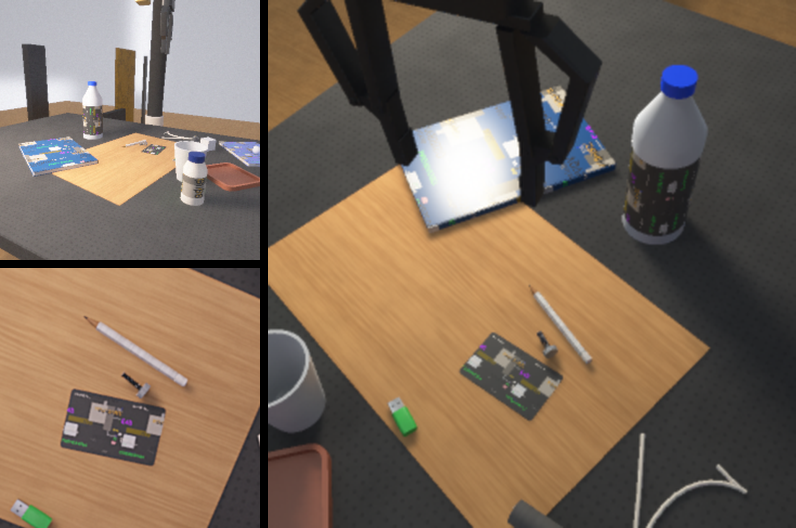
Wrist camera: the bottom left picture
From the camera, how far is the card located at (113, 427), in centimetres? about 41.3 cm
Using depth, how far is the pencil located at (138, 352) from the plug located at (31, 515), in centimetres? about 17.1 cm
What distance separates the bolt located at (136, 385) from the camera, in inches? about 15.8 in
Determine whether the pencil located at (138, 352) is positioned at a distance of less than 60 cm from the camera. yes
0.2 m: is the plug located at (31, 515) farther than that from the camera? yes
